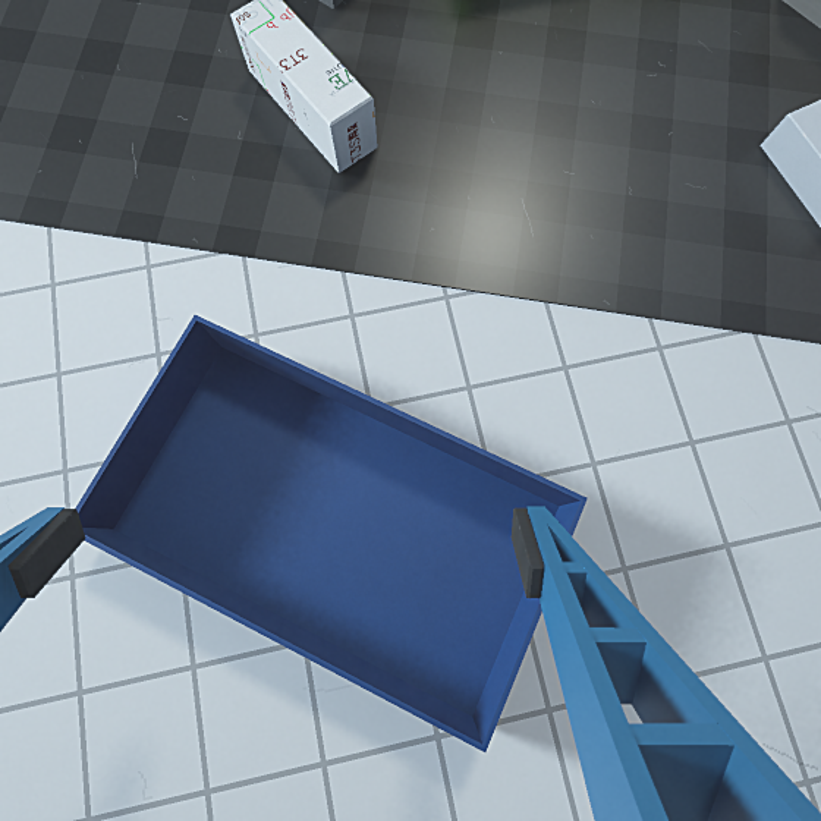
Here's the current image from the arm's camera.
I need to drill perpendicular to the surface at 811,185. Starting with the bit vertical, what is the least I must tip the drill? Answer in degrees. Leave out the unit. 90
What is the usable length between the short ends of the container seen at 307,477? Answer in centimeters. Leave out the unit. 13.6
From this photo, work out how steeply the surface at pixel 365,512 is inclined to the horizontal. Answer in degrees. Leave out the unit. 0
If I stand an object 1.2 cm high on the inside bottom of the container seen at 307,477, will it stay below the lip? Yep.
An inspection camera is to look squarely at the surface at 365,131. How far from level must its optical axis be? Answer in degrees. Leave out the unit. 0
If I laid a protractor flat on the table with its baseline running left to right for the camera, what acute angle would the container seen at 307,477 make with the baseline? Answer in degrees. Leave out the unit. 26
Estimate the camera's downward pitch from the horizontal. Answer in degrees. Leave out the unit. 76
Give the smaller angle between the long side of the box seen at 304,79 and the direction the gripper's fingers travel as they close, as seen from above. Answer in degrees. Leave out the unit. 52
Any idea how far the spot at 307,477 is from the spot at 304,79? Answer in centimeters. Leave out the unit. 14.5
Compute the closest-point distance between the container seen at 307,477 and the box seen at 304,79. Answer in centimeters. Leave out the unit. 8.3
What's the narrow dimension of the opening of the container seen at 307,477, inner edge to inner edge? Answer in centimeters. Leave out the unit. 7.4
